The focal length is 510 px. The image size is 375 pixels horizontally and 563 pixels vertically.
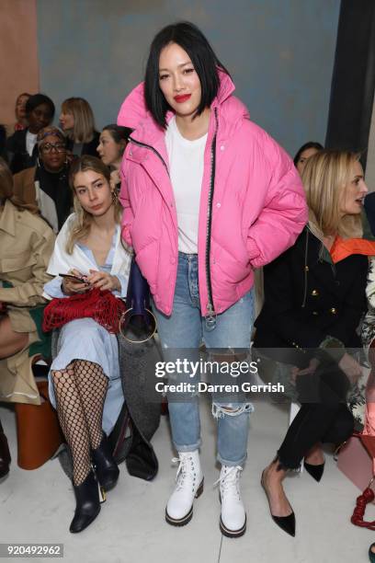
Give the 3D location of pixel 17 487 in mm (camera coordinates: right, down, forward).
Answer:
(-685, 826, 2047)

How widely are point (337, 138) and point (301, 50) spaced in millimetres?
959

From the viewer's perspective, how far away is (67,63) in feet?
17.1

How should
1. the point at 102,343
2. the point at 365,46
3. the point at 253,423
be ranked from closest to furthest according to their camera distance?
the point at 102,343, the point at 253,423, the point at 365,46

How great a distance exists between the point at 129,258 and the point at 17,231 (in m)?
0.52

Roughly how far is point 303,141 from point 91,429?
152 inches

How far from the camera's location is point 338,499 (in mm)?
2012

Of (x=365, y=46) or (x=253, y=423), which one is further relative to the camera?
(x=365, y=46)

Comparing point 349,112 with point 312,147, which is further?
point 349,112

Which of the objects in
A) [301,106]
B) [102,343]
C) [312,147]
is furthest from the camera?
[301,106]

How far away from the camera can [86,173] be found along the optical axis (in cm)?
210

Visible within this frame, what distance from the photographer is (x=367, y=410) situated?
1.87 meters

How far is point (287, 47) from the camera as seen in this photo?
4785 millimetres

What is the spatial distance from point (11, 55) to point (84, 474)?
4.82m

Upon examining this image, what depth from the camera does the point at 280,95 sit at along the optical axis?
193 inches

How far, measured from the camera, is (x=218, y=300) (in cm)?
162

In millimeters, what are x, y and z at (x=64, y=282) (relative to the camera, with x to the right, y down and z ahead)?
(-489, 5, 2029)

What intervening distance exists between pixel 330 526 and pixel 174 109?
1563mm

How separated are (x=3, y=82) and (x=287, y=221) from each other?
4801 mm

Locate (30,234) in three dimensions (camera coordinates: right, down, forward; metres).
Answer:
(-0.68, -0.21, 2.22)

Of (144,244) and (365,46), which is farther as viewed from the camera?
(365,46)

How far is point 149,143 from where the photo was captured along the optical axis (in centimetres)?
161

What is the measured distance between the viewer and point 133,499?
1.99 meters
